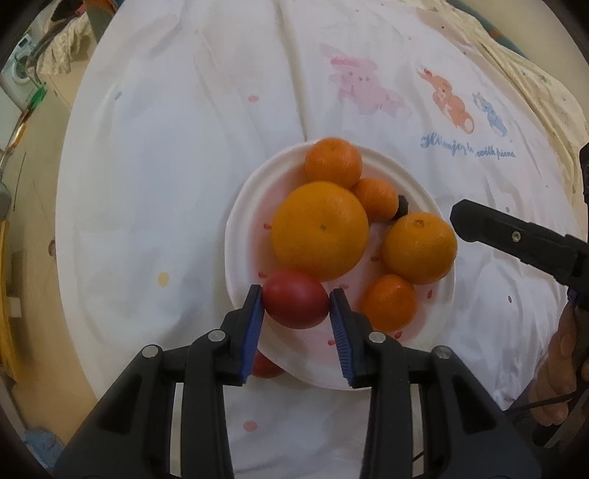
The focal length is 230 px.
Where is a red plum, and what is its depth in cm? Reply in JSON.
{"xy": [294, 303], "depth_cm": 10.5}
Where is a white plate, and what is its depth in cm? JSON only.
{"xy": [239, 206], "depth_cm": 14.6}
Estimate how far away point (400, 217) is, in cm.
18.0
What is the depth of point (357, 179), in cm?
15.9
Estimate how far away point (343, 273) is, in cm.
14.0
